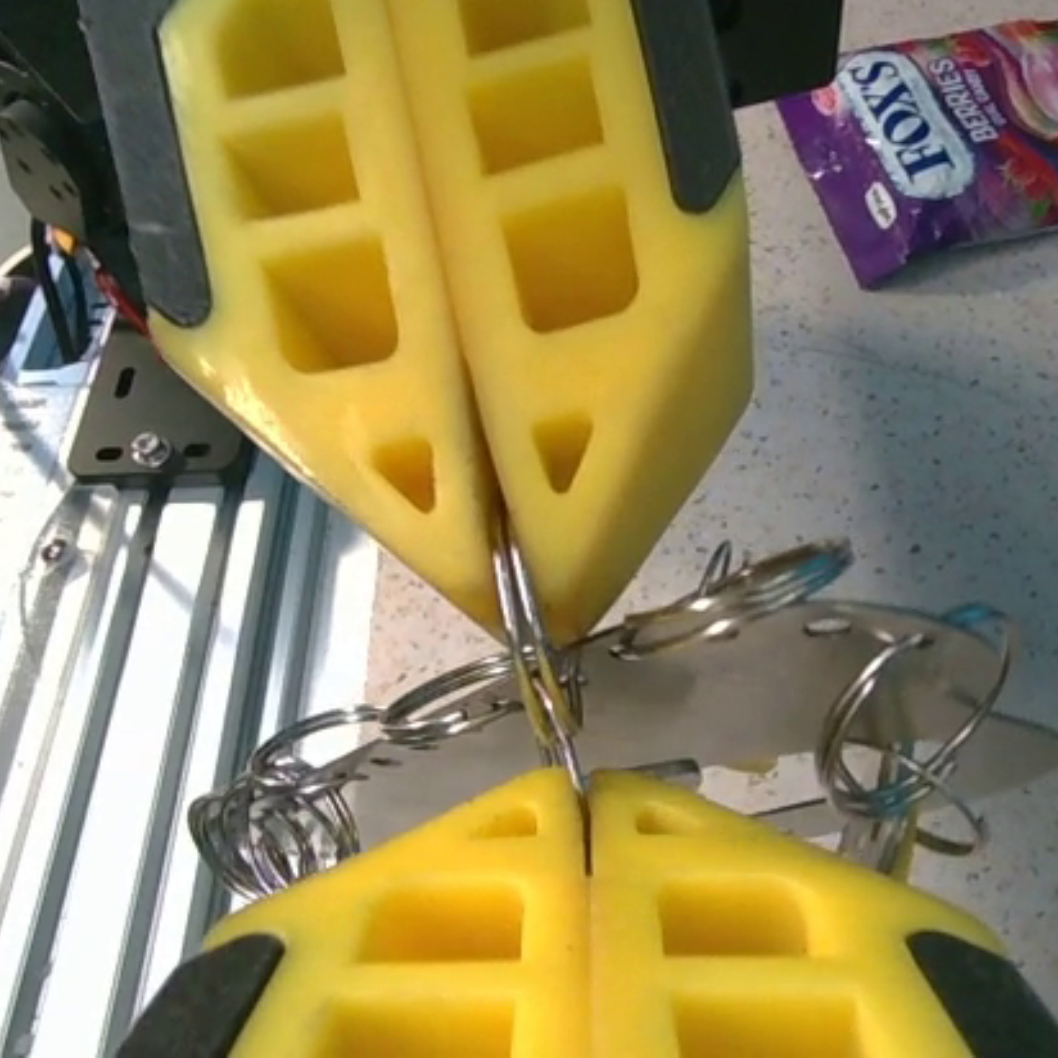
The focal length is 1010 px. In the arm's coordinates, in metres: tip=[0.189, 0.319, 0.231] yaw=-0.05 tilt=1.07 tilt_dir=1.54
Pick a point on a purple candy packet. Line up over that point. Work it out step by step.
Purple candy packet: pixel (1002, 132)
Going straight down, the gripper lands at: (622, 1042)
Error right in the image ~ 0.172 m
Error up in the image ~ 0.333 m
Image right, in the arm's axes = (cos(yaw), sin(yaw)) = (cos(-0.05), sin(-0.05)) = (0.999, -0.050)
Image up, in the arm's axes = (-sin(yaw), cos(yaw)) = (0.050, 0.999)
Move = error right * image right + error up * image up = 0.172 * (0.999, -0.050) + 0.333 * (0.050, 0.999) = (0.188, 0.324) m
Target = tip + move = (0.189, 0.319) + (0.188, 0.324) = (0.377, 0.643) m
Distance to move = sqrt(0.188**2 + 0.324**2) = 0.375 m
Already lined up (within 0.02 m)? 0.375 >= 0.02, so no
